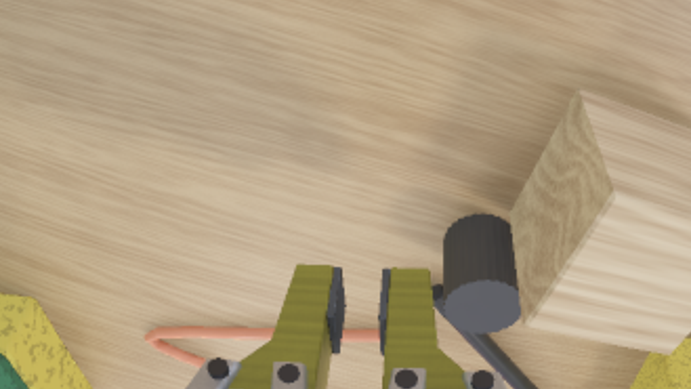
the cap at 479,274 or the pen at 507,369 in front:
cap
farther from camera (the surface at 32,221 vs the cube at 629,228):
surface at 32,221
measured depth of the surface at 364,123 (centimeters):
17
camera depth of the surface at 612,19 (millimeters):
143
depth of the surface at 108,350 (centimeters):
26
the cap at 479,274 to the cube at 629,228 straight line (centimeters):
5
